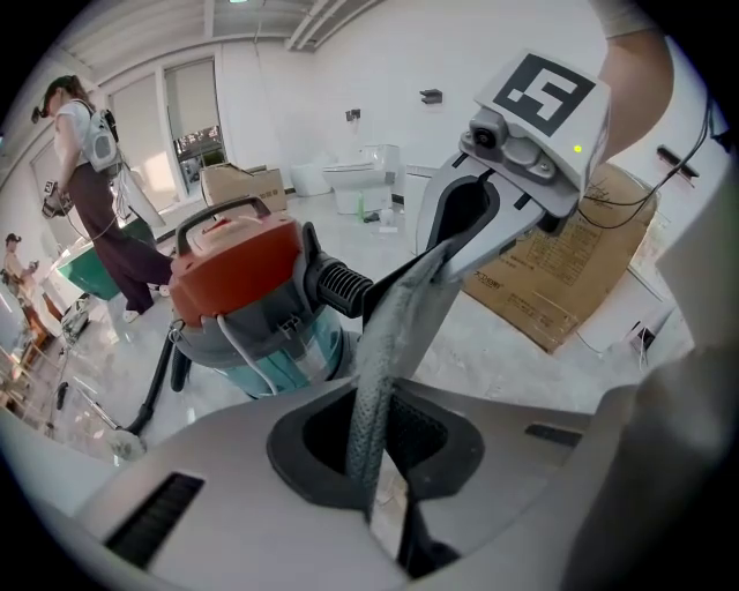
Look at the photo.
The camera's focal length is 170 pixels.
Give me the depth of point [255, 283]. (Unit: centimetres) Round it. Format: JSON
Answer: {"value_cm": 17}
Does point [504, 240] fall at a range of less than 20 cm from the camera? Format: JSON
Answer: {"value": true}
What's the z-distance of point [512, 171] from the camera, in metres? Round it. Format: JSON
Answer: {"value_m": 0.09}
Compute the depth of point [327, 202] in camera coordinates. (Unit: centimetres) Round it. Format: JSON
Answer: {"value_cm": 195}
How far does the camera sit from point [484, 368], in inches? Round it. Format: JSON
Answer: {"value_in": 19}
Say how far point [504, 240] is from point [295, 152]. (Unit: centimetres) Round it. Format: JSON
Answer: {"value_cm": 339}
